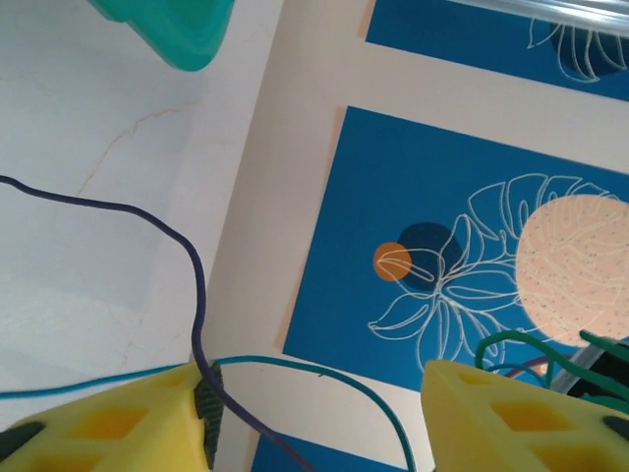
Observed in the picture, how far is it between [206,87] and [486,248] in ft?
1.55

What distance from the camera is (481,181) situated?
2.015 ft

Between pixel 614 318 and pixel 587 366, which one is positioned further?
pixel 614 318

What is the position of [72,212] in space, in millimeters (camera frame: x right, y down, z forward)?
(-155, -14, 244)

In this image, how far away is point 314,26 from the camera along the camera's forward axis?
63.5 cm

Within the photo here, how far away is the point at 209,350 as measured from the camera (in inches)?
24.58

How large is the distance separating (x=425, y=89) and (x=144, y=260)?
1.644 feet

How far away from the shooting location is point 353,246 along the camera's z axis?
61.9 centimetres

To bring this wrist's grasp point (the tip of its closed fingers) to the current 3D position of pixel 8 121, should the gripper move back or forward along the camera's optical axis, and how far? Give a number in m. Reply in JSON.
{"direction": "forward", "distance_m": 0.091}

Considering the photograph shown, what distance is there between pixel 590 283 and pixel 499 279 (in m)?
0.14

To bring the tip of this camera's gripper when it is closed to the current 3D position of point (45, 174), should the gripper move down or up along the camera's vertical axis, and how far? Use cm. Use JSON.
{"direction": "up", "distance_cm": 6.9}

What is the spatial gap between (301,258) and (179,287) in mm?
219

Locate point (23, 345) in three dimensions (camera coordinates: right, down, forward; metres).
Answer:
(-0.177, 0.067, 0.232)

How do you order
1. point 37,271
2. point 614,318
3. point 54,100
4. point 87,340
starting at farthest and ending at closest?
point 614,318 → point 87,340 → point 37,271 → point 54,100

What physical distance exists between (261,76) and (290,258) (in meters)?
0.28

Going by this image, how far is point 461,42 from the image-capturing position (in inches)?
24.53

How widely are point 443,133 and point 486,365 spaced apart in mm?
374

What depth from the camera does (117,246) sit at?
0.30m

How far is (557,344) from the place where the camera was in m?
0.60

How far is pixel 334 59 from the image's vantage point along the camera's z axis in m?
0.63

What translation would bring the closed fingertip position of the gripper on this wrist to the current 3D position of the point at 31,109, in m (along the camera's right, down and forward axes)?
(-0.146, -0.099, 0.102)

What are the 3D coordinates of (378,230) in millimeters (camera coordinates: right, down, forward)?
(102, -8, 618)

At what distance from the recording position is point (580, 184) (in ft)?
1.99

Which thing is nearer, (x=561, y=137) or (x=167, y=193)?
(x=167, y=193)

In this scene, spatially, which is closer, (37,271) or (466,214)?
(37,271)

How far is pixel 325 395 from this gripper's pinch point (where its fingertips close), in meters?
0.56

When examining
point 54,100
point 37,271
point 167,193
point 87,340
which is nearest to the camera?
point 54,100
